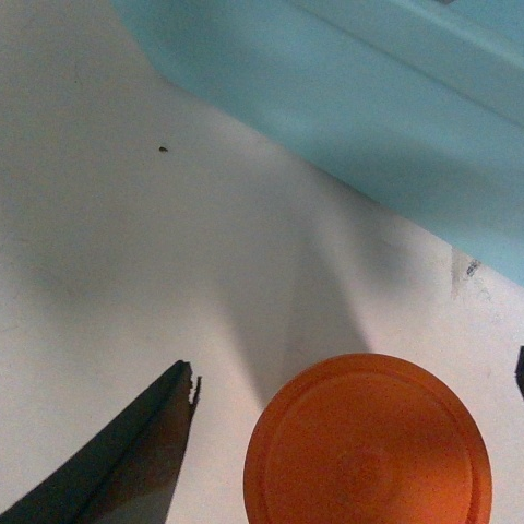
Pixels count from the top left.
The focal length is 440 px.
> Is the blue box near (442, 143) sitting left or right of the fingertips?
My answer: right.
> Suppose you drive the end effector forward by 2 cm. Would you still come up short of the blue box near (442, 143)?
yes
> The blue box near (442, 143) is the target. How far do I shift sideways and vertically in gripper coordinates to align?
Shift 1.1 in right and 1.6 in up.
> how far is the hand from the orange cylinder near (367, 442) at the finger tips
The orange cylinder near (367, 442) is 0.8 in away.
